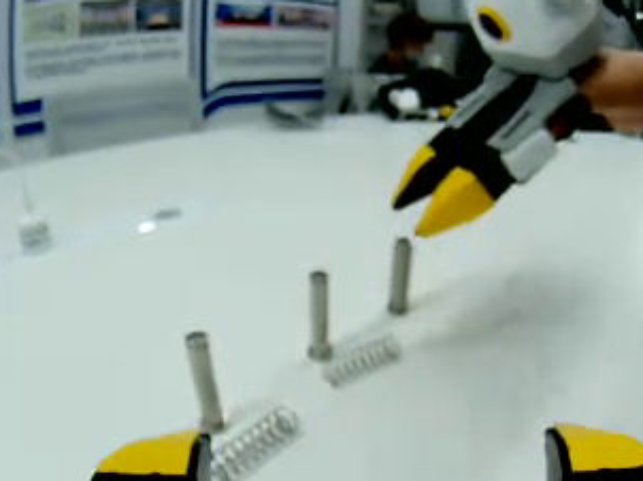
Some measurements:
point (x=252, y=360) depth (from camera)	28.0 cm.
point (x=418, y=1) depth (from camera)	252.3 cm.
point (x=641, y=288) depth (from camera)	34.6 cm.
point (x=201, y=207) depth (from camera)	55.9 cm.
